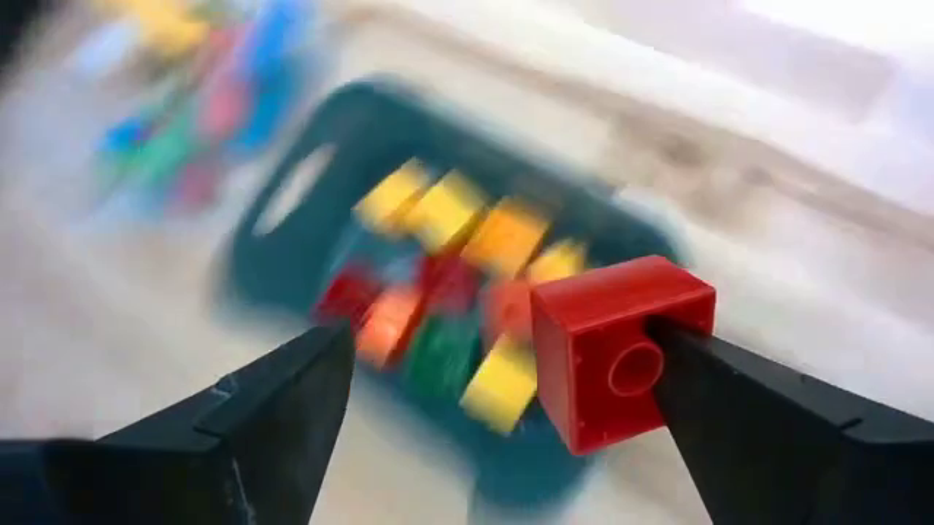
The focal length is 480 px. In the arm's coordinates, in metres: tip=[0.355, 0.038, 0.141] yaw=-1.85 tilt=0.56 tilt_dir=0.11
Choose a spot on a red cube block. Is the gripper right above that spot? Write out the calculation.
Red cube block: at (620, 363)
Spot straight below the gripper: (550, 335)
Gap right in the image ≈ 0.024 m
Gap up in the image ≈ -0.005 m
Image right, in the arm's axes = (cos(yaw), sin(yaw)) = (cos(-1.85), sin(-1.85)) = (-0.276, -0.961)
Image up, in the arm's axes = (-sin(yaw), cos(yaw)) = (0.961, -0.276)
Move = gap right · image right + gap up · image up = 0.024 · (-0.276, -0.961) + (-0.005) · (0.961, -0.276) = (-0.011, -0.022) m
New position = tip + move = (0.355, 0.038) + (-0.011, -0.022) = (0.344, 0.016) m
Length of the move = √((-0.011)² + (-0.022)²) = 0.025 m
Lined up (within 0.02 m)? 0.025 ≥ 0.02, so no
